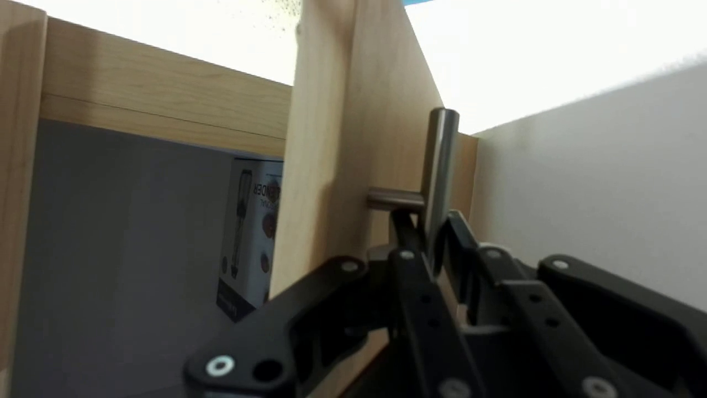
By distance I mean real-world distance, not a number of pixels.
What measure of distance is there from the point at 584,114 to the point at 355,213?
0.402 metres

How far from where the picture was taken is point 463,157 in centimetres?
53.6

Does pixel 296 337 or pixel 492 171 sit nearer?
pixel 296 337

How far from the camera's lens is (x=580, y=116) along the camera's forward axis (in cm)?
45.7

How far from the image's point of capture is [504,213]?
20.30 inches

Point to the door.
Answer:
(375, 130)

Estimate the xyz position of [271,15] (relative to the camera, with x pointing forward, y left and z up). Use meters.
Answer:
(0.675, 0.141, 0.306)

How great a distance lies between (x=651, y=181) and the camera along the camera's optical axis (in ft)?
1.301

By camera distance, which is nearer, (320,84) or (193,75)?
(320,84)

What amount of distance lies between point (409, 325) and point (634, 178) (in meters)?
0.421

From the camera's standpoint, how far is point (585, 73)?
1.499 feet

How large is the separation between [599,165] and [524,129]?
102 mm

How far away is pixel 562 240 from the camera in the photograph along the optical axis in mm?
458

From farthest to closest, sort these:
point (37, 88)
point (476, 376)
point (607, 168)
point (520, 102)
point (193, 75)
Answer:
point (520, 102) > point (607, 168) > point (193, 75) > point (37, 88) > point (476, 376)

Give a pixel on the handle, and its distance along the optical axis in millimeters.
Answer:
[439,157], 157 millimeters

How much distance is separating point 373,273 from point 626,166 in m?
0.401

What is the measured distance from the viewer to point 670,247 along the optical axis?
381 millimetres

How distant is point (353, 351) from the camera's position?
0.399 ft

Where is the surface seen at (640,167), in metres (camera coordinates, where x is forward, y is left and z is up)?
(0.405, -0.284, 0.032)
